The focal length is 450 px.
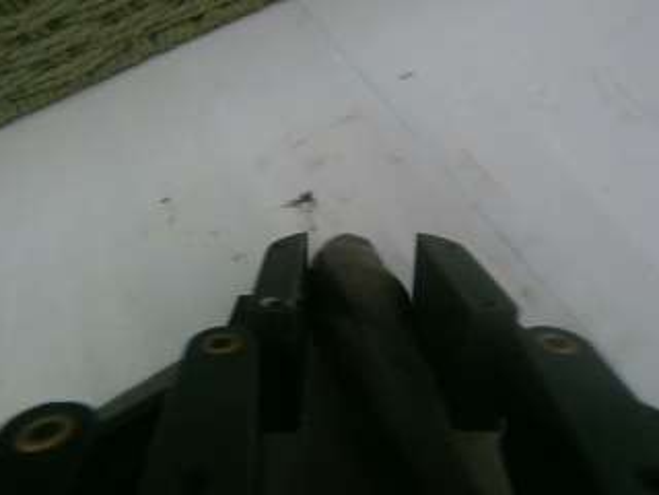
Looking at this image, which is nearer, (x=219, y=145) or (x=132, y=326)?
(x=132, y=326)

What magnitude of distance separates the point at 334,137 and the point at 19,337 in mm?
108

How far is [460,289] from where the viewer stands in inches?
3.09

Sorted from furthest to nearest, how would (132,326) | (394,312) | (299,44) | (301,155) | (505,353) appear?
(299,44) → (301,155) → (132,326) → (394,312) → (505,353)

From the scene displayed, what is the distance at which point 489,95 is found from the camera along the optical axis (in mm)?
143

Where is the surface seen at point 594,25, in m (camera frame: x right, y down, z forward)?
(0.090, -0.075, 0.152)

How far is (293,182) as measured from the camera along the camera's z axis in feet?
0.45

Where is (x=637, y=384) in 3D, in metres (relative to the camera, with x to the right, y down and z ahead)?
(0.069, 0.031, 0.102)

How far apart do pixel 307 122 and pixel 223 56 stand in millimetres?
48

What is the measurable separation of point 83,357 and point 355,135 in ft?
0.33

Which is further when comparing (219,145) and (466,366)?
(219,145)

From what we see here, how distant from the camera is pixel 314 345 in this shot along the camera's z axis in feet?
0.31

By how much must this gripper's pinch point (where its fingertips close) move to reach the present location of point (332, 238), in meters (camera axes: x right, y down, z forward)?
(-0.006, -0.009, 0.013)

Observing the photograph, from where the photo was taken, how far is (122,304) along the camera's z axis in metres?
0.12

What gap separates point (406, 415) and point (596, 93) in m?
0.12

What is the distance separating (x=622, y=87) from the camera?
0.458 ft

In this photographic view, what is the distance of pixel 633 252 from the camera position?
0.12 meters

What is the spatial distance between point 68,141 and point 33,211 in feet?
0.09

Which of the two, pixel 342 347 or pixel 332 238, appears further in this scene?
pixel 332 238

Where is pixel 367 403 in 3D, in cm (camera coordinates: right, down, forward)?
(0.7, 2.8, 8.1)

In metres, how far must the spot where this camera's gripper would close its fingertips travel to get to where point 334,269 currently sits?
0.01

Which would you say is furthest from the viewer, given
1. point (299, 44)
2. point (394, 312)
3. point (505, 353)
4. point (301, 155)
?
point (299, 44)

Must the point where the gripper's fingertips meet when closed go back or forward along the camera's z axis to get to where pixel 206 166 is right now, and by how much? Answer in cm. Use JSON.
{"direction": "forward", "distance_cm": 2.9}

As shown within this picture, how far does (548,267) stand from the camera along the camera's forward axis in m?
0.12

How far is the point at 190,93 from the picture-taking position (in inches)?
6.19

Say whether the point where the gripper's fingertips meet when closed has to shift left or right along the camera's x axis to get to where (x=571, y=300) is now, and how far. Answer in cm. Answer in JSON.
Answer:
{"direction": "right", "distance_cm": 5.3}

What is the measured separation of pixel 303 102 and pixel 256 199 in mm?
40
